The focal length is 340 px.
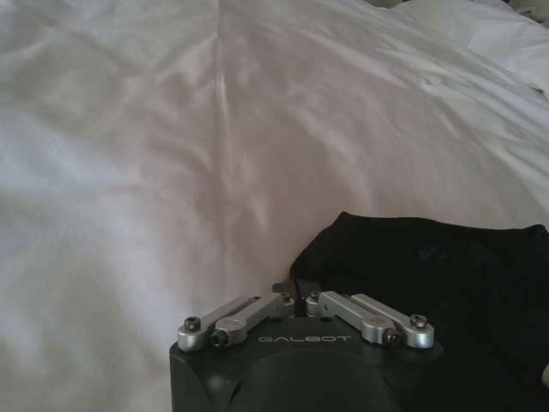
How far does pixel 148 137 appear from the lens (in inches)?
10.62

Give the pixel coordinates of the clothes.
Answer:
[429, 275]

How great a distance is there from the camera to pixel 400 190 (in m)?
0.326

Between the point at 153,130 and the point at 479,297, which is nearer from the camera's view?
the point at 479,297

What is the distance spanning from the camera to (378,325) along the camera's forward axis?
0.435 feet

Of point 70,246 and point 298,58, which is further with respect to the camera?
point 298,58

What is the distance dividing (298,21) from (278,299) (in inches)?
25.92

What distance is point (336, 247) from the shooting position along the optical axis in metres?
0.222

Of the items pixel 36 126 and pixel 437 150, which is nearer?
pixel 36 126

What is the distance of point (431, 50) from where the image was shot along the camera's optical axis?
75.7 centimetres

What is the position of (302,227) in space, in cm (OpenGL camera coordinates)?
(1.9, -1.2, -24.8)

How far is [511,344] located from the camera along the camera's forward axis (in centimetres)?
21.2

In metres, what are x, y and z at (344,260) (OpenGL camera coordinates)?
(0.045, -0.032, -0.220)

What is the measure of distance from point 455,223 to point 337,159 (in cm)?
12.5

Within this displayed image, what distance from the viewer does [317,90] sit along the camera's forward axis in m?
0.452

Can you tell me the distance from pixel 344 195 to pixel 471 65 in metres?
0.677

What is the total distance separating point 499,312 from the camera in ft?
0.767

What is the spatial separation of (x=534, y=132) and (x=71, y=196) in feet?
2.113
